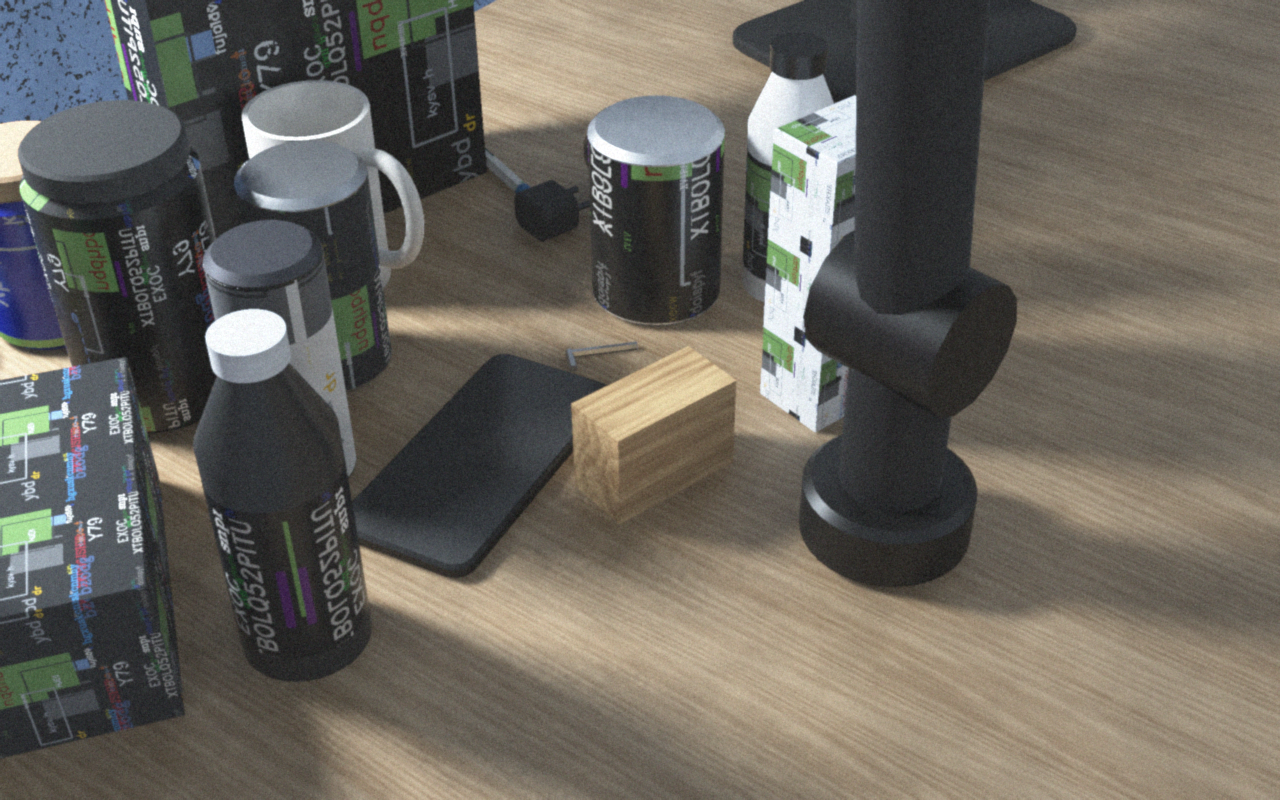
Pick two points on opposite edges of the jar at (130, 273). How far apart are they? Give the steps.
Physical size: about 16.7 cm
Endpoints: (94, 103), (164, 431)
Size in the image = sqrt((164 - 94)^2 + (431 - 103)^2) = 335 px
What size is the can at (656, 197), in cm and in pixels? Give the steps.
Physical size: about 12.7 cm
Endpoints: (656, 95), (656, 326)
Size in the image = 326 - 95 = 231 px
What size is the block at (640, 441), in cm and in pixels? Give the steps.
Physical size: about 8.7 cm
Endpoints: (575, 474), (735, 394)
Size in the image = sqrt((735 - 575)^2 + (474 - 394)^2) = 179 px
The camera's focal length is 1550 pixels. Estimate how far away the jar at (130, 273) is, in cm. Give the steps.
Distance = focal length * physical size / size in the image = 1550 * 16.7 / 335 = 77.3 cm
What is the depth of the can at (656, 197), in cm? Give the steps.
Distance = focal length * physical size / size in the image = 1550 * 12.7 / 231 = 85.2 cm
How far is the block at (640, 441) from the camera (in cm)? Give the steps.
Distance = focal length * physical size / size in the image = 1550 * 8.7 / 179 = 75.3 cm
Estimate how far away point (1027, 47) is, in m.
1.127
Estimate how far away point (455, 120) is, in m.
0.973
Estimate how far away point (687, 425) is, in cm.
74.5
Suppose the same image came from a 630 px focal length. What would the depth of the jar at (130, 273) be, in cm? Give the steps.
Distance = focal length * physical size / size in the image = 630 * 16.7 / 335 = 31.4 cm
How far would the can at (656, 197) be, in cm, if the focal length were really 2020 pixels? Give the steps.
Distance = focal length * physical size / size in the image = 2020 * 12.7 / 231 = 111.1 cm
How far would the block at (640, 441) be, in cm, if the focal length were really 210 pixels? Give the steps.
Distance = focal length * physical size / size in the image = 210 * 8.7 / 179 = 10.2 cm
